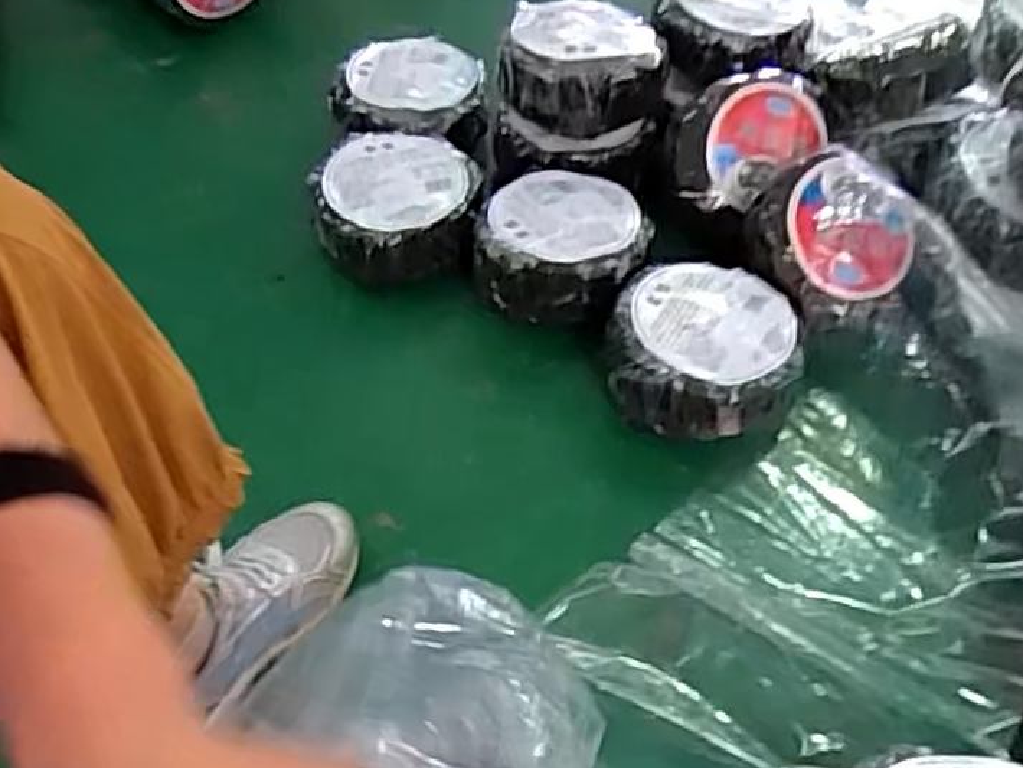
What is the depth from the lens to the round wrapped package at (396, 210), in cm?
110.8
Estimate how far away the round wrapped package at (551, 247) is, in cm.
106.0
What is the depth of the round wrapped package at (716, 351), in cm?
96.3
